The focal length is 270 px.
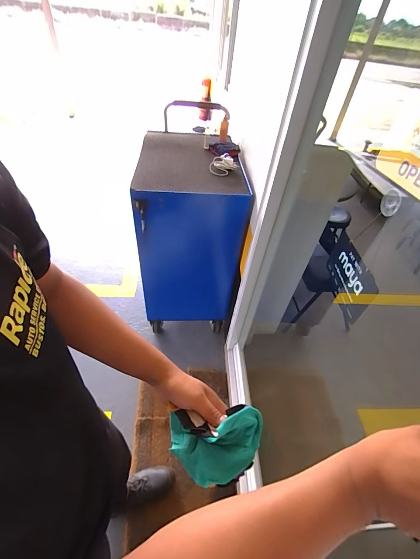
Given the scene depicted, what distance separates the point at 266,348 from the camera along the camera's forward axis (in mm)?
1748

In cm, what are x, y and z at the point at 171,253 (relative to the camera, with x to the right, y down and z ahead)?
(-18.8, -12.4, 131.0)

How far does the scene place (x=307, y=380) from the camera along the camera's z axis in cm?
157.2

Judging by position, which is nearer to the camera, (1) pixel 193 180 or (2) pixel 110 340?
(2) pixel 110 340

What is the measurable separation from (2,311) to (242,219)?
1007mm

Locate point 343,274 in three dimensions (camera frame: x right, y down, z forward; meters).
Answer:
(0.278, -0.010, 0.562)

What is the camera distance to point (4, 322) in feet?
0.691

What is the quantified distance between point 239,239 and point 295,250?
267 millimetres

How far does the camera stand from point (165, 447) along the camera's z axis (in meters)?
1.232

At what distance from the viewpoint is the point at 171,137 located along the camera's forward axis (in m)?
1.429

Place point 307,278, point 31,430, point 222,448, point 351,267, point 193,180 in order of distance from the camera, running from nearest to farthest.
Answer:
1. point 31,430
2. point 222,448
3. point 351,267
4. point 193,180
5. point 307,278

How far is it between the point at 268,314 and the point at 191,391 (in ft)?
3.851

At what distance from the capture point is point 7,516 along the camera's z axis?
165mm

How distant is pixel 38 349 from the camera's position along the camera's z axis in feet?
0.808

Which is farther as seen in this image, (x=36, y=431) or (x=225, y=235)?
(x=225, y=235)

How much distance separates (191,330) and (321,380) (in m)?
0.812

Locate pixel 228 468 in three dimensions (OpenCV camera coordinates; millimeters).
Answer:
(28, 281, 400)

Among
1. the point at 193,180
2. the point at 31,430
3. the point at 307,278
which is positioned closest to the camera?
the point at 31,430

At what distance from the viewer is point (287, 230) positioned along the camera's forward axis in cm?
122.3

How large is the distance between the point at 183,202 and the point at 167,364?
77.0 cm

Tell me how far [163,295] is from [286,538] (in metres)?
1.290

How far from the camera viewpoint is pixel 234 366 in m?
1.490

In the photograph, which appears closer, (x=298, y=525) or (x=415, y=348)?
(x=298, y=525)
